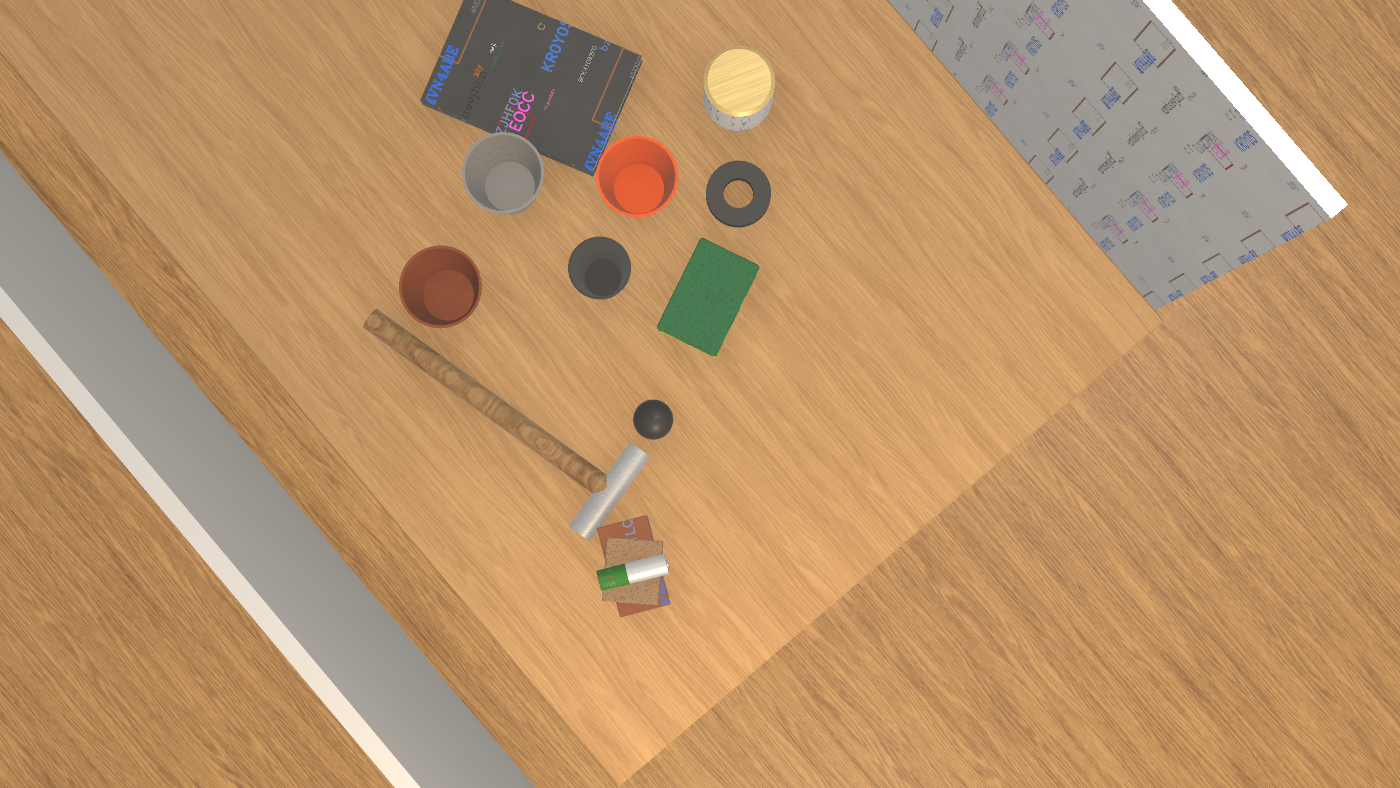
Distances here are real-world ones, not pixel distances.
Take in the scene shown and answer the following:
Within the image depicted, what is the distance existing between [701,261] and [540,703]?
994 mm

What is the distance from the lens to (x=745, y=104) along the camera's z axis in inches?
115.04

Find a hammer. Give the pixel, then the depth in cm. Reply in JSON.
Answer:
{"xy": [519, 426], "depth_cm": 298.8}

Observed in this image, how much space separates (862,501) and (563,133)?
0.503m

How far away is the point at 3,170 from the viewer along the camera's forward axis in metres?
3.695

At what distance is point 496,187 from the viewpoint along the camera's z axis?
9.919 feet

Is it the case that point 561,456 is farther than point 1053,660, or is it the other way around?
point 1053,660

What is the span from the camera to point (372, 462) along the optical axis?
9.879 ft

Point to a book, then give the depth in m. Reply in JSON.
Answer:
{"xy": [532, 80], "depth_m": 3.002}

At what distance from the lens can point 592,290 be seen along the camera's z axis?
3018 millimetres

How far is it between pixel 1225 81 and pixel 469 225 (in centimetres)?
83.8

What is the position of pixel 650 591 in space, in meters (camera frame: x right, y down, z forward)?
(-0.050, 0.198, 2.837)

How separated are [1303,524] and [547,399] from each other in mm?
1265

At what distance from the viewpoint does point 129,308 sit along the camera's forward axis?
12.428ft

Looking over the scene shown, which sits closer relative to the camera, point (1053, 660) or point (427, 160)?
point (427, 160)

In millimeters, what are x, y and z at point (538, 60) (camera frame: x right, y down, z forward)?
(-171, -354, 3003)

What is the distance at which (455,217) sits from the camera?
3026 mm

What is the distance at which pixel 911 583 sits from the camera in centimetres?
379.9
